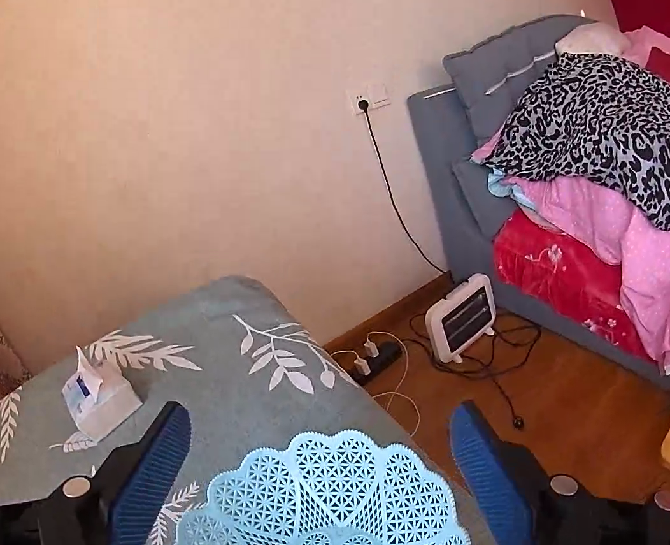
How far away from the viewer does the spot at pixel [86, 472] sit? 14.1 inches
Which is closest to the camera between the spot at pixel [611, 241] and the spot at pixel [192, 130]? The spot at pixel [611, 241]
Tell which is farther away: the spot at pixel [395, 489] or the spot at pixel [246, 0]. The spot at pixel [246, 0]
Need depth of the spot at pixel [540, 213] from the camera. 46.0 inches
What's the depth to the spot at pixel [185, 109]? 43.2 inches
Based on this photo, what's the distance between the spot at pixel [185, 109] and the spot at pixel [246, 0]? 17.4 inches
